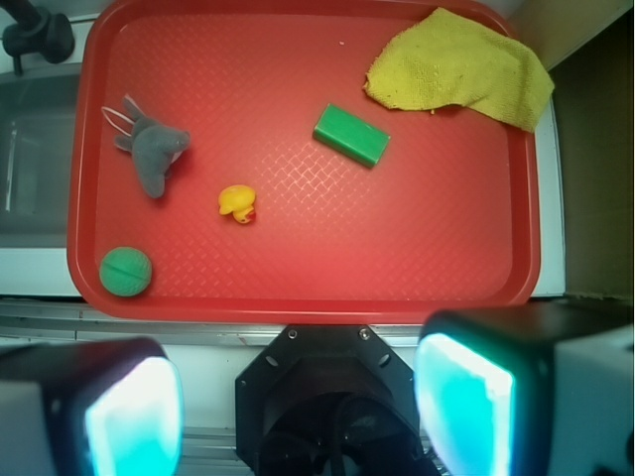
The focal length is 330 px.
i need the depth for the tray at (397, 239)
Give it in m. The camera is 0.286 metres from the tray at (397, 239).
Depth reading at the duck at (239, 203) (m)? I'd estimate 0.258 metres.
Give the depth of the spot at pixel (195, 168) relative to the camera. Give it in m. 0.283 metres.
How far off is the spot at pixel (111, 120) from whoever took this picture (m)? That's 0.283 metres.
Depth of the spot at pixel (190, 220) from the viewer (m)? It's 0.281 metres away.
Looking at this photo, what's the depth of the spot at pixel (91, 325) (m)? 0.275 metres from the camera.
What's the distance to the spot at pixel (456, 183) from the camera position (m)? The depth is 0.291 metres.
